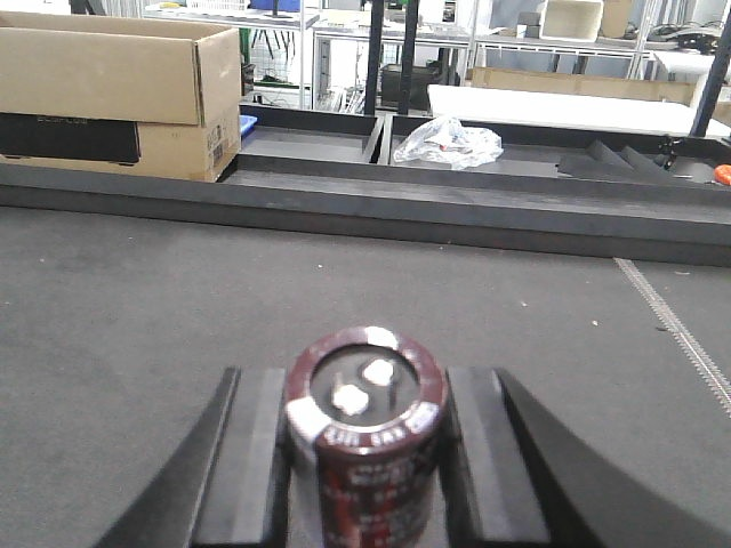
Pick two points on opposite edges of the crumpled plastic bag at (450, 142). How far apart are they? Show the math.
Actual size ≈ 28.2 cm
Endpoints: (405, 137), (503, 149)
Size in pixels = sqrt((503 - 405)^2 + (149 - 137)^2) = 99 px
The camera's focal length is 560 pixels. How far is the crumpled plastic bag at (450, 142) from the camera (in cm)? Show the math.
Distance from the camera = focal length * actual size / size in pixels = 560 * 28.2 / 99 = 159.5 cm
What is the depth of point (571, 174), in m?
1.42
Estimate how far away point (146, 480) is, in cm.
48.7
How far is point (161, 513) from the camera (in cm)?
7.6
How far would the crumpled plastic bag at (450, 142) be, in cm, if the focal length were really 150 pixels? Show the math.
Distance from the camera = focal length * actual size / size in pixels = 150 * 28.2 / 99 = 42.7 cm
